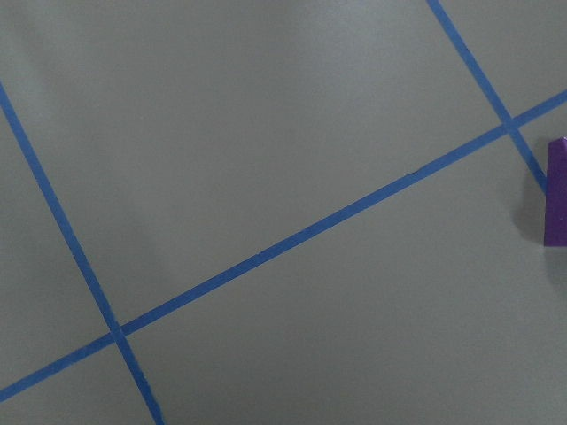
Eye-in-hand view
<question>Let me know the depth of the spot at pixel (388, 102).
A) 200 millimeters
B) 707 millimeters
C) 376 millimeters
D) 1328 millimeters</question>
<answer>C)</answer>
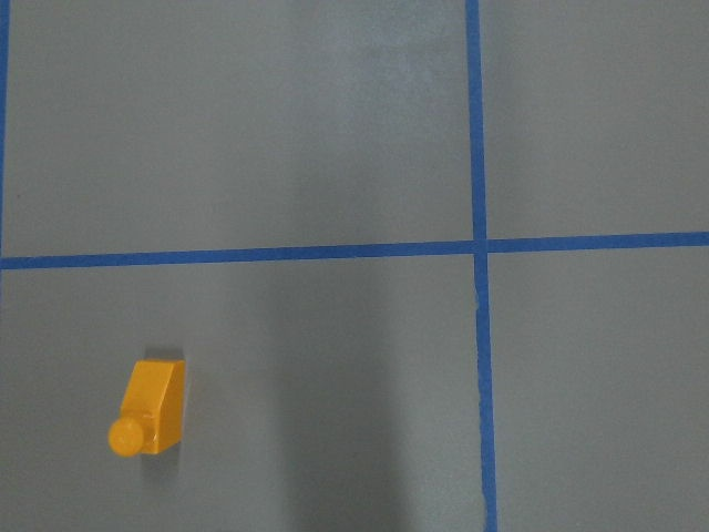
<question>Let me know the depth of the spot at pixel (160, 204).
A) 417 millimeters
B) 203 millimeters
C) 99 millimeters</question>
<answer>A)</answer>
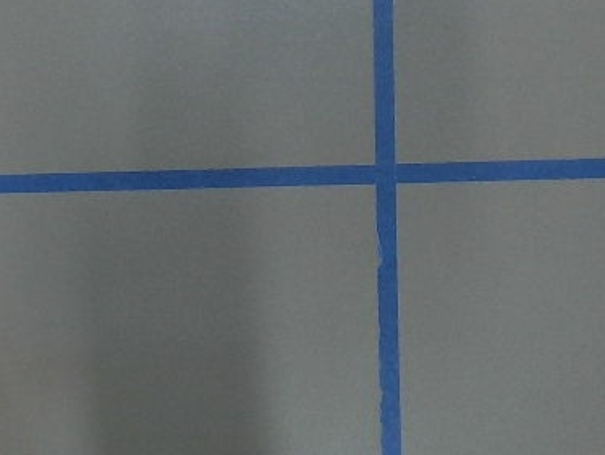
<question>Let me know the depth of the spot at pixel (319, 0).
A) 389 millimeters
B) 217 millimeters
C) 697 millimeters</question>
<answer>A)</answer>
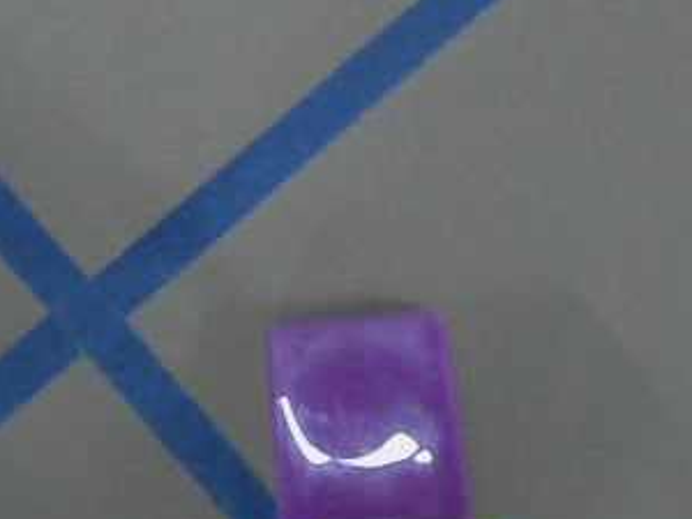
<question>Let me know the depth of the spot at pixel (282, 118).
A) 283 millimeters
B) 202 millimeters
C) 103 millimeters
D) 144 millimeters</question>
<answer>B)</answer>
